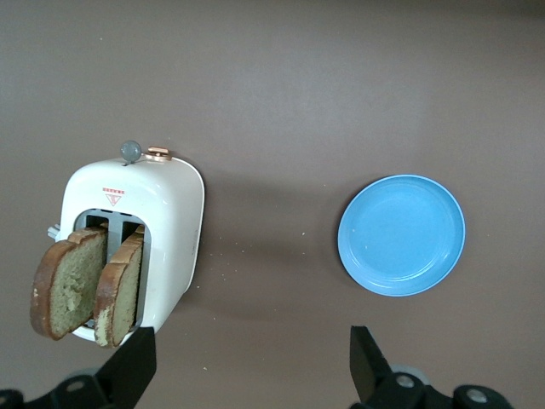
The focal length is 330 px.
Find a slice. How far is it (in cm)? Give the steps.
Pixel: (69, 270)
Endpoints: (52, 339), (80, 229)
Span in pixels = √((80 − 52)² + (339 − 229)²) = 114 px
Physical span ≈ 11.0 cm
Distance = focal length × physical span / span in pixels = 330 × 11.0 / 114 = 31.8 cm
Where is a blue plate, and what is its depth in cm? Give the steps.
Pixel: (402, 229)
Endpoints: (338, 235), (464, 235)
Span in pixels = 464 − 338 = 126 px
Physical span ≈ 19.7 cm
Distance = focal length × physical span / span in pixels = 330 × 19.7 / 126 = 51.6 cm
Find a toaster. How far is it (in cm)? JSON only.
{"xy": [150, 189], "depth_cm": 36.0}
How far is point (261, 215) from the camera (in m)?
0.53
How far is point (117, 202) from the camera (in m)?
0.36
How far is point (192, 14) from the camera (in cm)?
47.1
